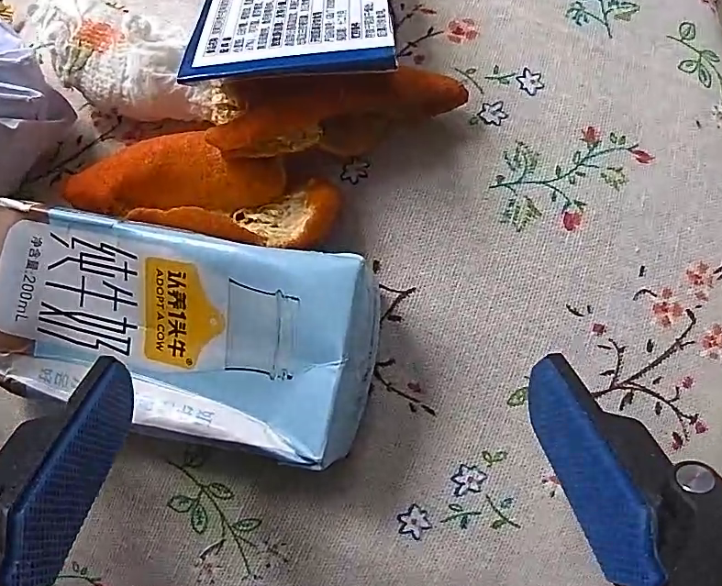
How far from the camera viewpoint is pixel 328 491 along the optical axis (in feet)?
0.497

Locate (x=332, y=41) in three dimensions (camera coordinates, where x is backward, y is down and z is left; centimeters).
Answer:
(-13.3, -6.3, 0.7)

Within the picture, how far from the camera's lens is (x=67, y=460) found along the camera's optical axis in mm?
85

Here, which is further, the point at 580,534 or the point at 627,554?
the point at 580,534

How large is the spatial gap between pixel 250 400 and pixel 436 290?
0.061 metres

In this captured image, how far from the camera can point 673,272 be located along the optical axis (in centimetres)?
15.3

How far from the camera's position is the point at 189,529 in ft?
0.501

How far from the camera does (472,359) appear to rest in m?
0.156

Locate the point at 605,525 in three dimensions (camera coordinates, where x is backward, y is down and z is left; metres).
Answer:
(-0.084, 0.040, -0.041)

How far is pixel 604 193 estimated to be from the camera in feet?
0.526

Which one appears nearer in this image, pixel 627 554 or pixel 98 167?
pixel 627 554

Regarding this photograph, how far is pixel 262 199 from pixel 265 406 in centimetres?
6.3

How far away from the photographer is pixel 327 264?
129 mm

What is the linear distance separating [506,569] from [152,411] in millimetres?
104

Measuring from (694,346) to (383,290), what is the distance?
9.6 centimetres

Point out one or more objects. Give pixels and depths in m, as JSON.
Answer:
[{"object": "milk carton", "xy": [188, 342], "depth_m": 0.138}]

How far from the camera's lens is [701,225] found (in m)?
0.155

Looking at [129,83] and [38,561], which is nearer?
[38,561]
